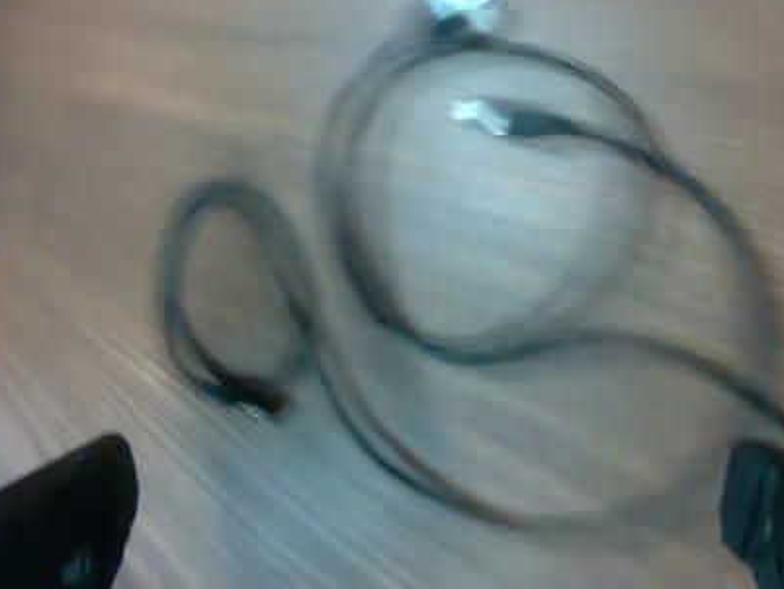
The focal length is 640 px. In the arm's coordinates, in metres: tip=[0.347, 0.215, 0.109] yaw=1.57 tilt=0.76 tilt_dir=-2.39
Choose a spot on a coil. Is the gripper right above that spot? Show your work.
Coil: pixel (174, 284)
Spot straight below the gripper: (655, 381)
Gap right in the picture: about -0.257 m
Gap up in the picture: about 0.032 m
Picture right, in the arm's axes = (cos(yaw), sin(yaw)) = (cos(1.57), sin(1.57)) = (0.001, 1.000)
Picture up, in the arm's axes = (-sin(yaw), cos(yaw)) = (-1.000, 0.001)
Move = gap right * picture right + gap up * picture up = -0.257 * (0.001, 1.000) + 0.032 * (-1.000, 0.001) = (-0.032, -0.257) m
Goal = tip + move = (0.347, 0.215) + (-0.032, -0.257) = (0.315, -0.042) m
Distance to move = sqrt((-0.032)^2 + (-0.257)^2) = 0.259 m
Lined up (within 0.02 m)? 0.259 >= 0.02, so no
